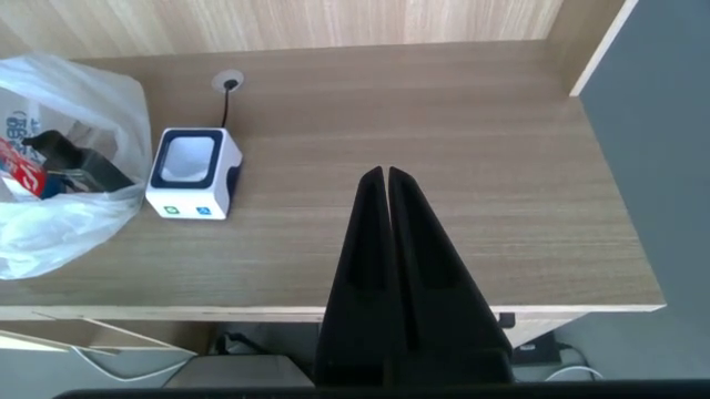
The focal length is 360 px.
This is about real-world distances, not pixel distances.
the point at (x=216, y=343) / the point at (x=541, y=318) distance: 0.934 meters
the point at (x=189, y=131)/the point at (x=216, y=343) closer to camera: the point at (x=189, y=131)
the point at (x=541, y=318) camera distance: 0.543 meters
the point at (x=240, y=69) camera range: 0.661 meters
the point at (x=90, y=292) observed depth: 0.457 meters
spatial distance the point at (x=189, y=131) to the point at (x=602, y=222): 0.567 meters
